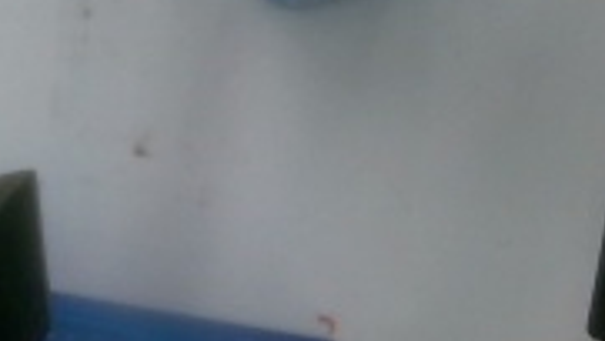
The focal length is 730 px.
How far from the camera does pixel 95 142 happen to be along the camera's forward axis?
0.38 metres

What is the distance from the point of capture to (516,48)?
14.81 inches

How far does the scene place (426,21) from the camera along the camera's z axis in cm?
37.4

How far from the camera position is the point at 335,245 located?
388mm

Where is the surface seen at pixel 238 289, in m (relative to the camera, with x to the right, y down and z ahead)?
(-0.035, 0.064, 0.391)

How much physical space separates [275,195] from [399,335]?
0.10m

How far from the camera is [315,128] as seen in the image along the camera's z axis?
1.246 feet

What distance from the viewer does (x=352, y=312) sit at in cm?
39.3

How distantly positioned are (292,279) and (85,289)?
114 millimetres

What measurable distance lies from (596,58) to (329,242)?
164 mm

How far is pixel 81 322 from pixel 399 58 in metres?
0.21

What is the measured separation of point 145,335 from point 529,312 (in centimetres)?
20.3

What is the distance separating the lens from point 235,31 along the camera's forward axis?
373 mm

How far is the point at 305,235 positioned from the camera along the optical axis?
0.39 m

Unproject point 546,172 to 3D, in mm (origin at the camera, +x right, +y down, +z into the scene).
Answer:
(125, 1, 385)

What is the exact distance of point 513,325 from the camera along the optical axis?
0.40m

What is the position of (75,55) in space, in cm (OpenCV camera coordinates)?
(-11.9, -6.0, 37.3)

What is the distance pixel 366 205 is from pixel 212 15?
0.416 feet
